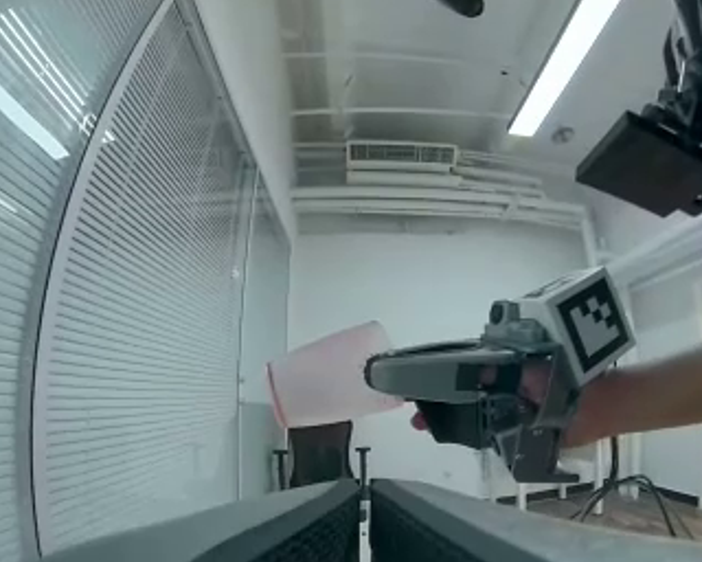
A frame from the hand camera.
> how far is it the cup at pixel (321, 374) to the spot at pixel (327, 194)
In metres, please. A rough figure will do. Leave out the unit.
2.6
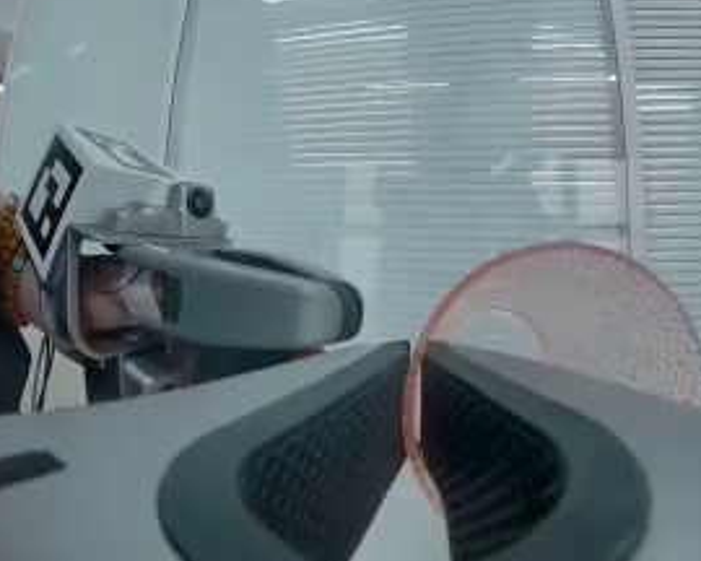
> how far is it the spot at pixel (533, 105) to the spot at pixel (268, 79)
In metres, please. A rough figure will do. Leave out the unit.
0.6
